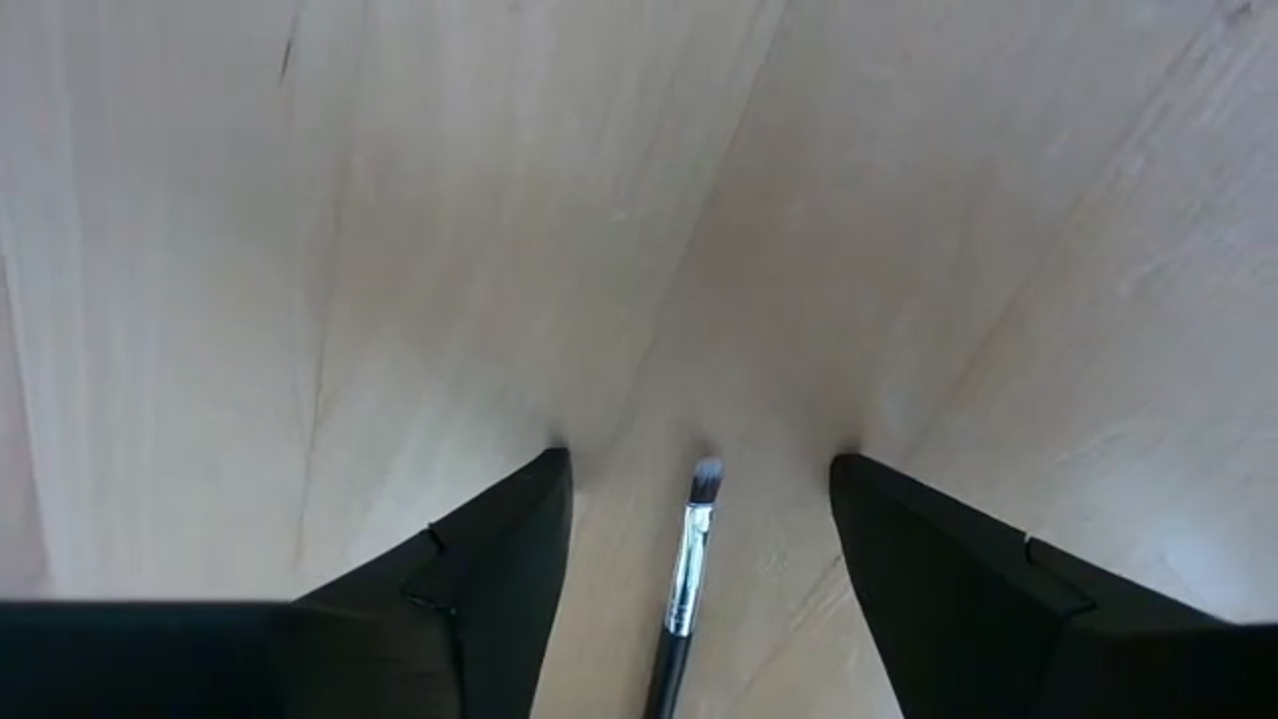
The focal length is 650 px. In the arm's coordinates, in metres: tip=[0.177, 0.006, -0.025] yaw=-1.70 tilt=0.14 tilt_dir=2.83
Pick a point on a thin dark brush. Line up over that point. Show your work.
Thin dark brush: pixel (687, 570)
Spot straight below the gripper: (704, 478)
Error right in the image ≈ -0.003 m
Error up in the image ≈ -0.013 m
Image right, in the arm's axes = (cos(yaw), sin(yaw)) = (cos(-1.70), sin(-1.70)) = (-0.129, -0.992)
Image up, in the arm's axes = (-sin(yaw), cos(yaw)) = (0.992, -0.129)
Move = error right × image right + error up × image up = -0.003 × (-0.129, -0.992) + (-0.013) × (0.992, -0.129) = (-0.013, 0.005) m
New position = tip + move = (0.177, 0.006) + (-0.013, 0.005) = (0.164, 0.011) m
Length of the move = √((-0.013)² + 0.005²) = 0.014 m
Lined up before moving (within 0.02 m)? 0.014 < 0.02, so yes
